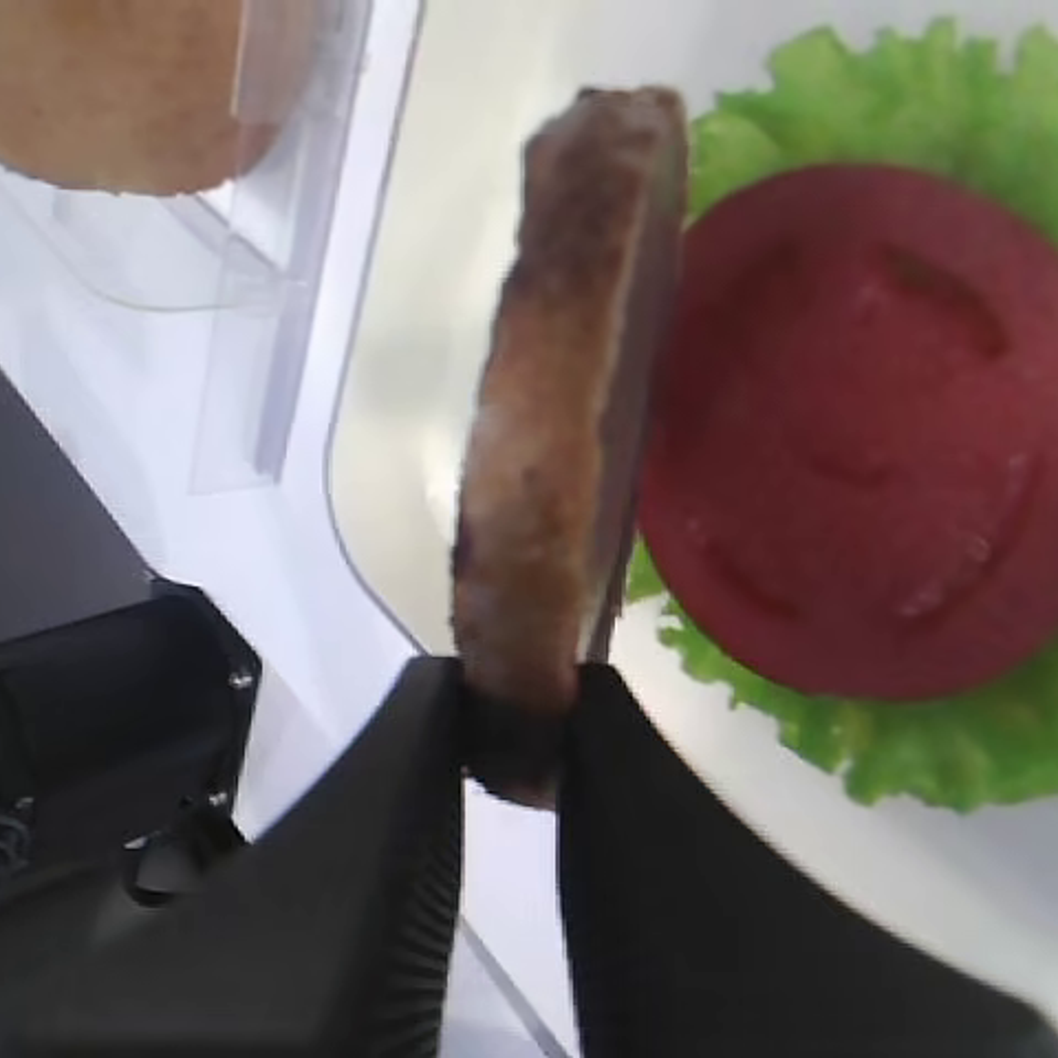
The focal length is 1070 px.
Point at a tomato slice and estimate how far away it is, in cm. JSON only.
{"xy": [884, 501], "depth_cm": 16.0}
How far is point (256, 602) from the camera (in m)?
0.380
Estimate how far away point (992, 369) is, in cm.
14.6
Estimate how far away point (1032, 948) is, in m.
0.188
